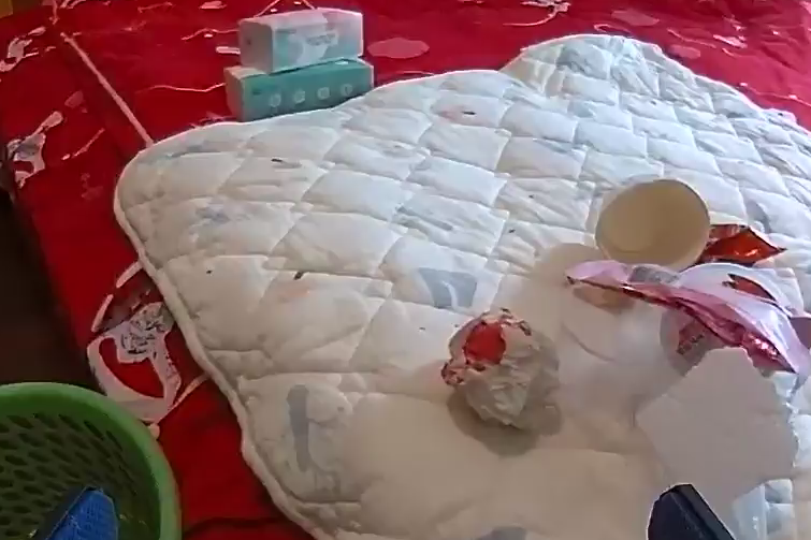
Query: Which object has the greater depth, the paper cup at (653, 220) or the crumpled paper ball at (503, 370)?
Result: paper cup
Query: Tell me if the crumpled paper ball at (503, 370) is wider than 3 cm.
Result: Yes.
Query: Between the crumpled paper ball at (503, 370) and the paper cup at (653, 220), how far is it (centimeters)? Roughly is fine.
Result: 18
